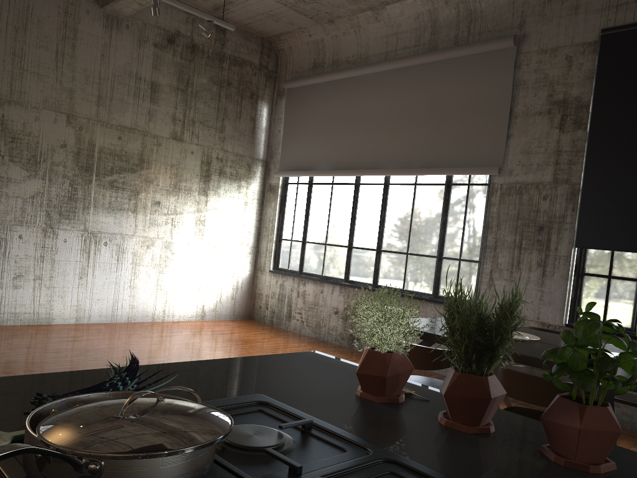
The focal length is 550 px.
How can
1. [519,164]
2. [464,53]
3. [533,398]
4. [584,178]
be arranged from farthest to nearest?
[464,53]
[519,164]
[584,178]
[533,398]

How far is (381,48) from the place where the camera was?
8.67 m

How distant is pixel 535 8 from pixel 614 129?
193cm

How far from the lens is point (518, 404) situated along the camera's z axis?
641 cm

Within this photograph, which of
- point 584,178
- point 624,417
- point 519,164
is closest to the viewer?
point 624,417

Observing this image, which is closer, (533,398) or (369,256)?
(533,398)

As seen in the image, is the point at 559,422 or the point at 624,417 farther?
the point at 624,417

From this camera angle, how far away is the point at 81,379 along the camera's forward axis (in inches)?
48.8

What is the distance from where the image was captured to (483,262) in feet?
23.6

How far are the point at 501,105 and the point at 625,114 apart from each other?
4.93 feet

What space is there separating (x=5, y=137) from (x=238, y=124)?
385cm

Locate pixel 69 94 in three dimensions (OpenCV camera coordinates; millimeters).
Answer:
(-3570, -2327, 7901)

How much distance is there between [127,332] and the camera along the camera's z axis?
809 centimetres

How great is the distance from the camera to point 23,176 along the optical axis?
759 cm

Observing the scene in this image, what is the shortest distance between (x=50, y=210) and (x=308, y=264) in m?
4.17

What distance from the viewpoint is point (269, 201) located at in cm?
1044

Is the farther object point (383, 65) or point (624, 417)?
point (383, 65)

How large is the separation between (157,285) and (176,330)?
3.25 ft

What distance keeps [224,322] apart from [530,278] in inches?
212

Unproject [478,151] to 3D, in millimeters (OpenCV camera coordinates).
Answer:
(2117, -1396, 7315)

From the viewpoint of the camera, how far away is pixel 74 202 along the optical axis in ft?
26.5

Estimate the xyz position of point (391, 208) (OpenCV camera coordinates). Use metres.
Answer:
(1.12, -0.75, 8.47)
